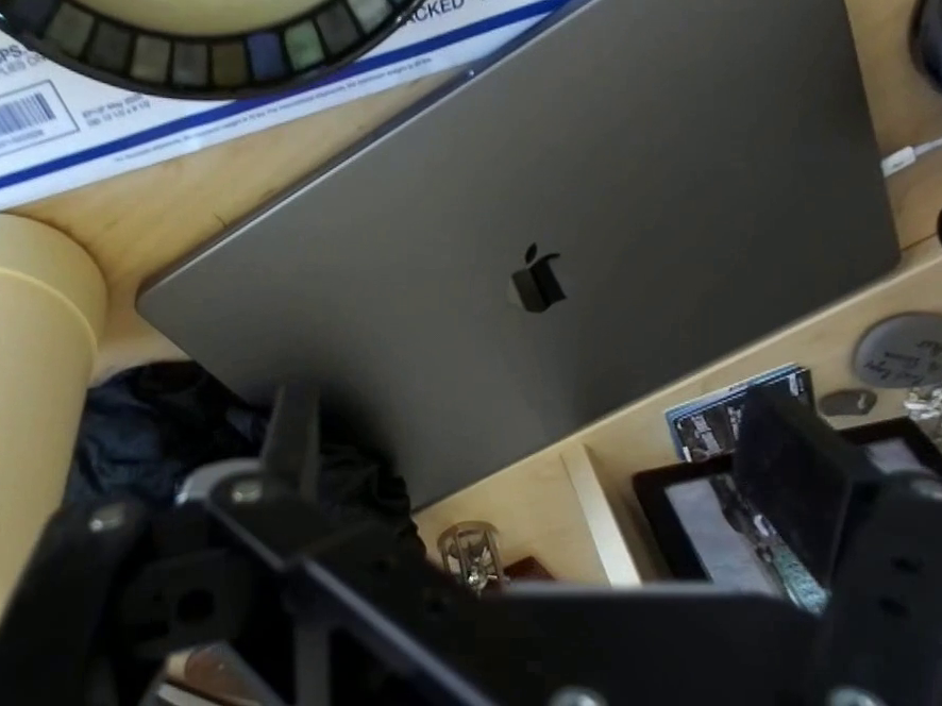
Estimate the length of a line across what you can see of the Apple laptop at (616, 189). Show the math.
Real size ~ 34.8 cm
Edge pixels: (230, 384), (858, 68)
Size in the image = sqrt((858 - 230)**2 + (384 - 68)**2) = 703 px
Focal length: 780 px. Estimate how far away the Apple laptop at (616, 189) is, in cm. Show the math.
Distance = focal length * real size / size in the image = 780 * 34.8 / 703 = 38.6 cm
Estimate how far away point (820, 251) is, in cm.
43.7
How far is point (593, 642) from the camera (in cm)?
8.7
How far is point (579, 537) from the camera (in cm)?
56.2
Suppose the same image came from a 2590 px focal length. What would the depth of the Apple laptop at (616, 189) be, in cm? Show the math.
Distance = focal length * real size / size in the image = 2590 * 34.8 / 703 = 128.2 cm
